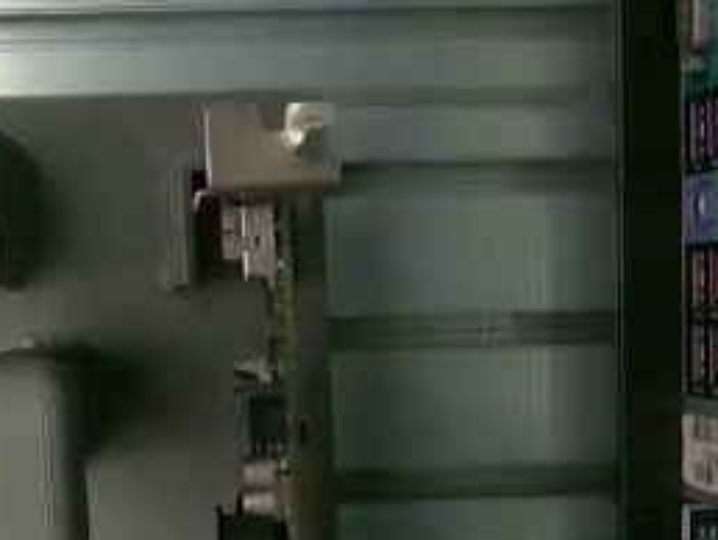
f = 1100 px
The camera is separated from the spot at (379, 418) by 11.4 inches.
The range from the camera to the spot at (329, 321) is 11.3 inches.
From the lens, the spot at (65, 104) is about 10.9 inches away.
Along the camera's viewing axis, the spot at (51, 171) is 10.8 inches out.
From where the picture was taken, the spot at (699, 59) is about 10.7 inches away.
